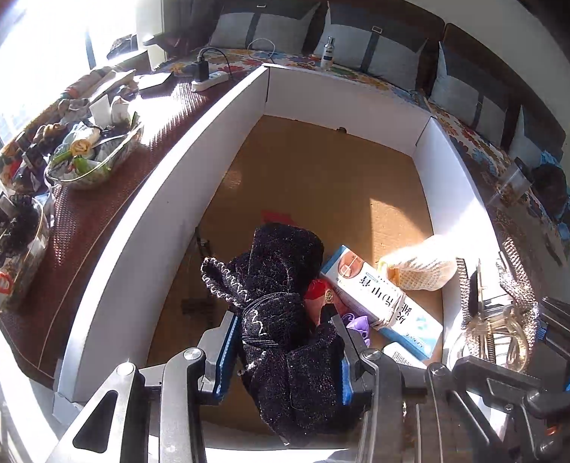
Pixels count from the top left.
As seen in the photo, which lies farther from the camera: pixel [239, 250] or pixel [153, 258]?
Answer: pixel [239, 250]
how far is it pixel [113, 285] to pixel [153, 258]
Answer: approximately 4.9 centimetres
Quick one: depth of pixel [247, 345]?
Answer: approximately 8.9 centimetres
How far from the camera would you say pixel [445, 386] is?
Answer: approximately 5.1 centimetres
depth of pixel [113, 285]
Answer: approximately 10.8 centimetres
Pixel [163, 346] is how far from the camera?
Answer: approximately 16.5 centimetres
Determine the distance from pixel [239, 250] to pixel [163, 346].
Answer: approximately 11.9 centimetres
Judging from the image, how far is pixel [290, 198] from pixel [445, 386]?
Answer: approximately 24.8 centimetres
